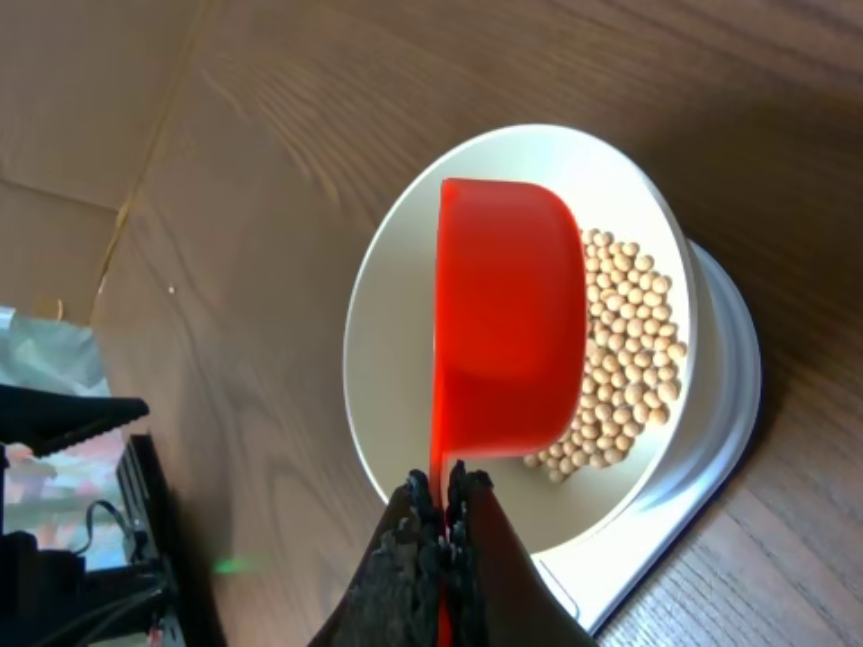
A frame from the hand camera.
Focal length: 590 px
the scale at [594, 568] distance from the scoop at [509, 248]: 21.1 centimeters
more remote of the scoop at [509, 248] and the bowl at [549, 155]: The bowl
